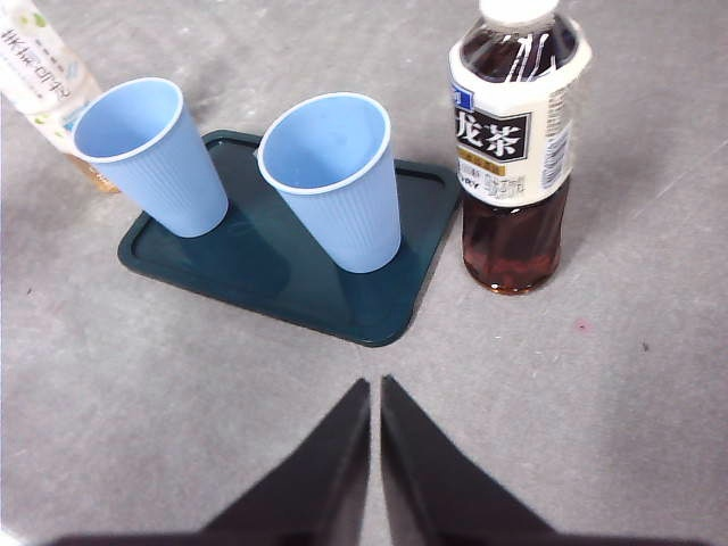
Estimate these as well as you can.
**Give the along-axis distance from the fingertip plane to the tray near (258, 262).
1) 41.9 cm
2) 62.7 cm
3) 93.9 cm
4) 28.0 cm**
4

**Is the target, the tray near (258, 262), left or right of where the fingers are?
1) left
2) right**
1

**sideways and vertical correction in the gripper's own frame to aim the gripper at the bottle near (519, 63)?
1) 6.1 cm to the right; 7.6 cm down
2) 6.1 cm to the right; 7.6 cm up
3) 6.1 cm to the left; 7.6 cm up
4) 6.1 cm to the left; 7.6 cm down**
2

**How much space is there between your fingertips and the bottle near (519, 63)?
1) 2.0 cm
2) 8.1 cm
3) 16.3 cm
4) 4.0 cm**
3

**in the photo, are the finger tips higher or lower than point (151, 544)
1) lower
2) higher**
2

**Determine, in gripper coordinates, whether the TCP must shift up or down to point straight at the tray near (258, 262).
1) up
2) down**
2

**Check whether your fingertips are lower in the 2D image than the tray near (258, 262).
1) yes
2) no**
1

